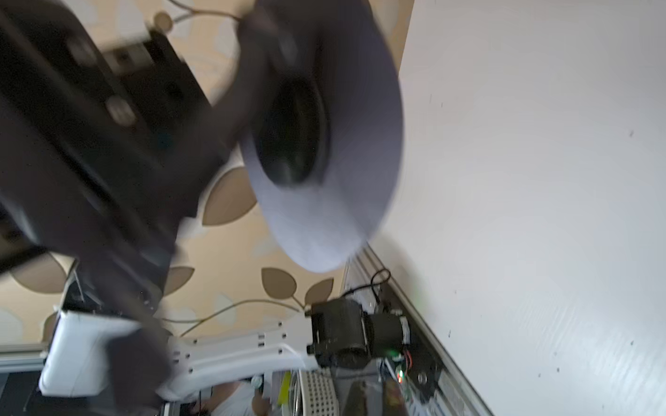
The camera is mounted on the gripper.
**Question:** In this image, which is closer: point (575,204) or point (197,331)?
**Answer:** point (575,204)

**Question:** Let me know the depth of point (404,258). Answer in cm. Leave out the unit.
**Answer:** 52.5

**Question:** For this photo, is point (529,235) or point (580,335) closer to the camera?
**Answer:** point (580,335)

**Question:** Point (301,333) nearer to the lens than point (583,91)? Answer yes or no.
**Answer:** No

